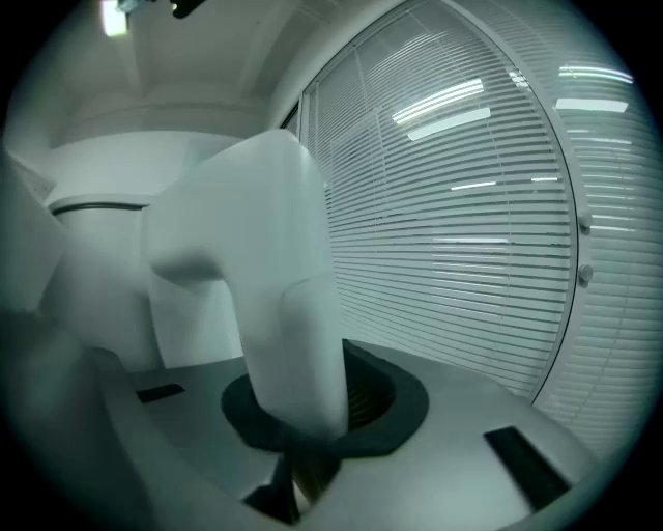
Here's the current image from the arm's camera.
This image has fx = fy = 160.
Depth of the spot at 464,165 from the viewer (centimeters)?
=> 30 cm
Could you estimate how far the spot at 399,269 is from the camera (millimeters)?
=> 486 mm
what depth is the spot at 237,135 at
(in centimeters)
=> 144 cm
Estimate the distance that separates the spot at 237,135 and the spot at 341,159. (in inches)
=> 71 in
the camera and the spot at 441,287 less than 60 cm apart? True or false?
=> true
